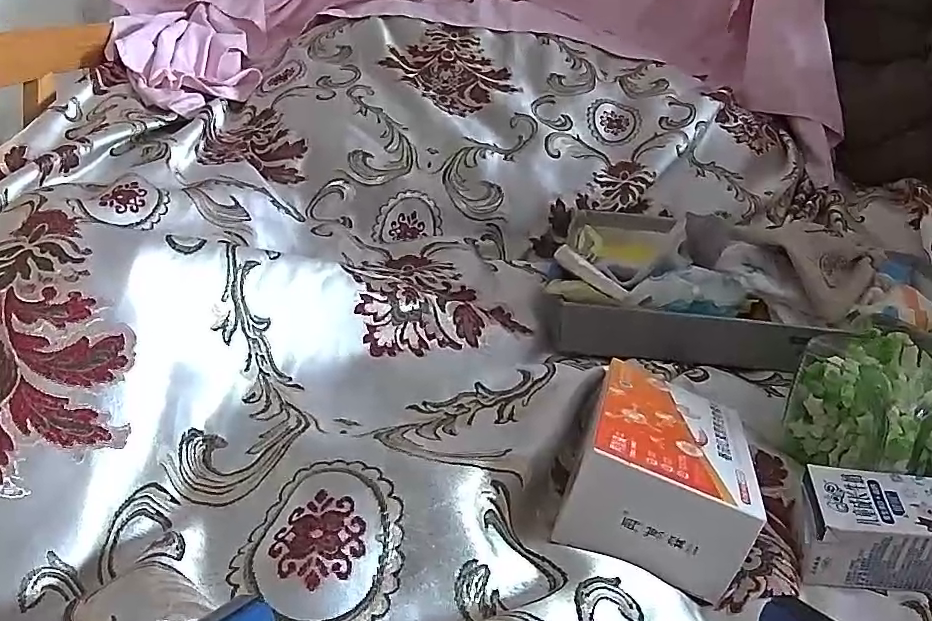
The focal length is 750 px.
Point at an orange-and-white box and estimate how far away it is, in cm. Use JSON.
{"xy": [659, 474], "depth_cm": 28.2}
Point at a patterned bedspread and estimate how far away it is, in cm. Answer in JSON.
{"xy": [159, 354], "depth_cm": 29.6}
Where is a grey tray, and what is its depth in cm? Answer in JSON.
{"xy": [669, 331], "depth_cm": 48.8}
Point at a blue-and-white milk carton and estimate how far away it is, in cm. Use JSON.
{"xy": [904, 529], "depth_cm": 31.4}
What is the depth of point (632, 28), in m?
1.073
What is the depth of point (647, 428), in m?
0.320
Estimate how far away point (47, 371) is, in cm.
25.3
